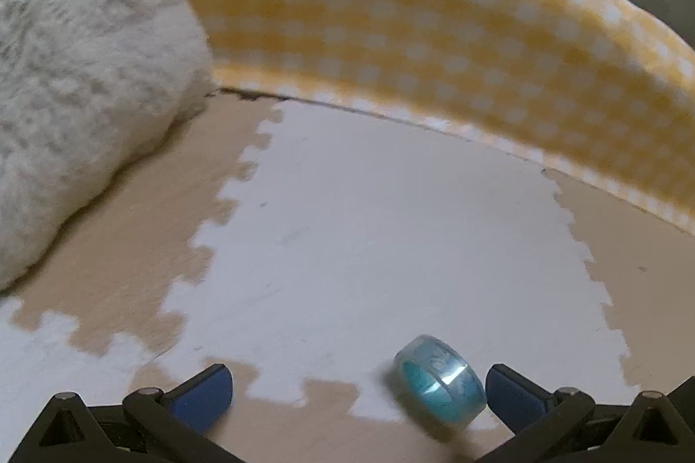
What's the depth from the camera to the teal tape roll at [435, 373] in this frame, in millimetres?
Its depth is about 152 millimetres.
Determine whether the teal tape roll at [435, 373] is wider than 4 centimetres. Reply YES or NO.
NO
